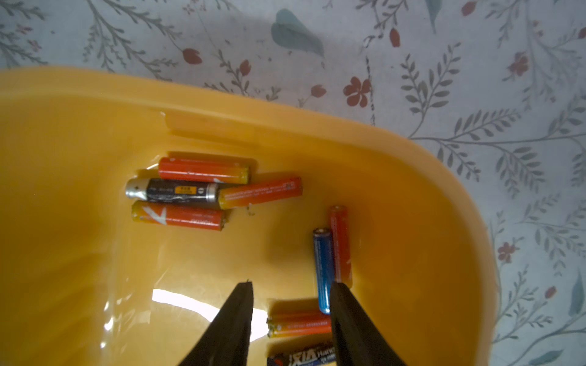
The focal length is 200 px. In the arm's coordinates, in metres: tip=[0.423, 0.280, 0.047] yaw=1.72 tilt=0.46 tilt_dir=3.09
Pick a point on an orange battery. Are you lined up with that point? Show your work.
Orange battery: pixel (298, 324)
Going straight down, the gripper lands at: (287, 271)
Gap right in the picture ~ 0.005 m
Gap up in the picture ~ -0.026 m
Picture right, in the arm's axes = (cos(yaw), sin(yaw)) = (cos(1.72), sin(1.72)) = (-0.149, 0.989)
Picture up, in the arm's axes = (-sin(yaw), cos(yaw)) = (-0.989, -0.149)
Move = gap right * picture right + gap up * picture up = 0.005 * (-0.149, 0.989) + (-0.026) * (-0.989, -0.149) = (0.025, 0.009) m
Target = tip + move = (0.423, 0.280) + (0.025, 0.009) = (0.448, 0.289) m
Length of the move = sqrt(0.025**2 + 0.009**2) = 0.027 m
Lined up (within 0.02 m)? 0.027 >= 0.02, so no
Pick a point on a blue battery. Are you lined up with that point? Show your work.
Blue battery: pixel (323, 269)
Going straight down, the gripper lands at: (287, 271)
Gap right in the picture ~ 0.019 m
Gap up in the picture ~ 0.005 m
Picture right, in the arm's axes = (cos(yaw), sin(yaw)) = (cos(1.72), sin(1.72)) = (-0.149, 0.989)
Picture up, in the arm's axes = (-sin(yaw), cos(yaw)) = (-0.989, -0.149)
Move = gap right * picture right + gap up * picture up = 0.019 * (-0.149, 0.989) + 0.005 * (-0.989, -0.149) = (-0.008, 0.018) m
Target = tip + move = (0.423, 0.280) + (-0.008, 0.018) = (0.415, 0.298) m
Length of the move = sqrt((-0.008)**2 + 0.018**2) = 0.01970 m
Lined up (within 0.02 m)? 0.01970 < 0.02, so yes
